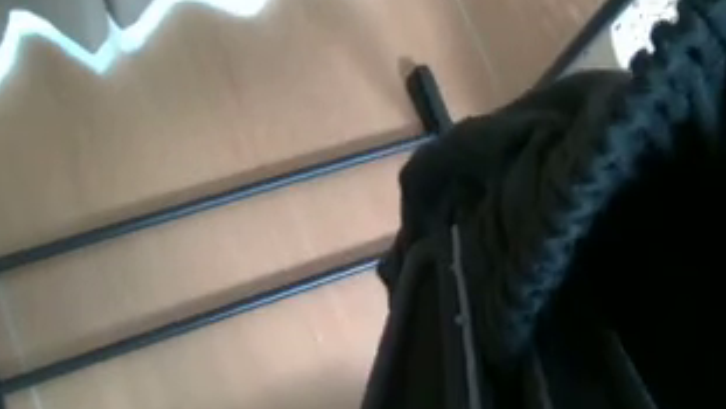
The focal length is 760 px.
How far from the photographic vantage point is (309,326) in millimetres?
1112

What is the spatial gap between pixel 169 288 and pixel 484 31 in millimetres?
671

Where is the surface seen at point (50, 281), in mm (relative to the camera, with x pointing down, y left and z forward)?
(108, 423, 1066)

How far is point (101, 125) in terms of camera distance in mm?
1143

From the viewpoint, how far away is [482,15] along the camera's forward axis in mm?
1325

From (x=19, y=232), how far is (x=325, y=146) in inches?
17.58

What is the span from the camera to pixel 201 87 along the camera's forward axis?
3.898ft

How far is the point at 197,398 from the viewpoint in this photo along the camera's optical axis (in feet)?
3.456

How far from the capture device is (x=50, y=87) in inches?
45.02

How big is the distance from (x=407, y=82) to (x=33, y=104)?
1.815 ft

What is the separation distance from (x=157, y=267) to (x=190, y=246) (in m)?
0.054

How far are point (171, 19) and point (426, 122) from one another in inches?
16.42

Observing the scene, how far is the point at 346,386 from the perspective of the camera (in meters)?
1.092

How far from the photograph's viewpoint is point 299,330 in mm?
1109

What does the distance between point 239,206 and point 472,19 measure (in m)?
0.515

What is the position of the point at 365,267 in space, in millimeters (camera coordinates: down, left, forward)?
(97, -6, 1150)

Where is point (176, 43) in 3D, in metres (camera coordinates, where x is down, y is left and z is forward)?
(-0.237, 0.275, 1.198)

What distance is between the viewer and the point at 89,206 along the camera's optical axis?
3.610 feet
